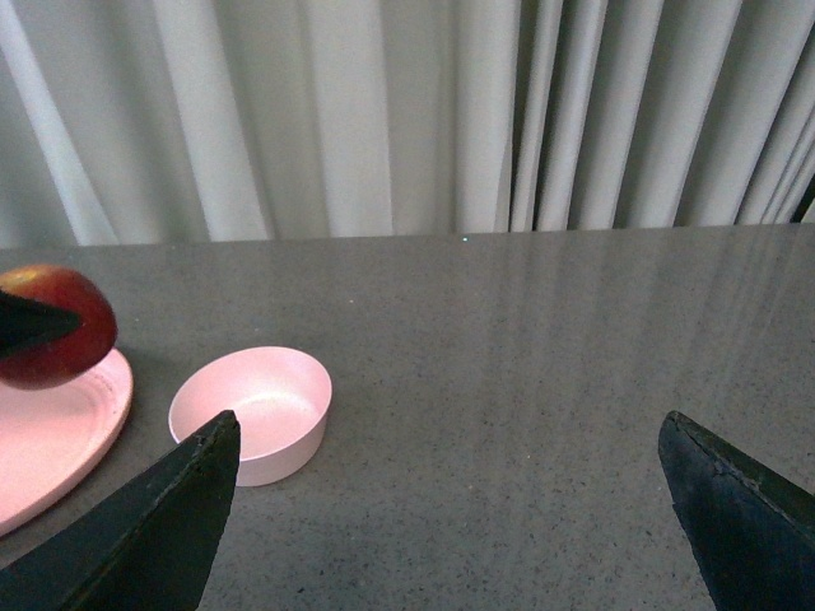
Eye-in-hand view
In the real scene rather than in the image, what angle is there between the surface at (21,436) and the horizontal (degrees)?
0 deg
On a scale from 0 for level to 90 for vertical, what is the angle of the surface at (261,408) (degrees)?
1 deg
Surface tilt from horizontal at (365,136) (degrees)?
86 deg
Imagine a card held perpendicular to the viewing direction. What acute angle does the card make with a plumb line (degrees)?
32 deg
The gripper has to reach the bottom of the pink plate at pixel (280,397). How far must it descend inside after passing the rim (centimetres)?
4cm
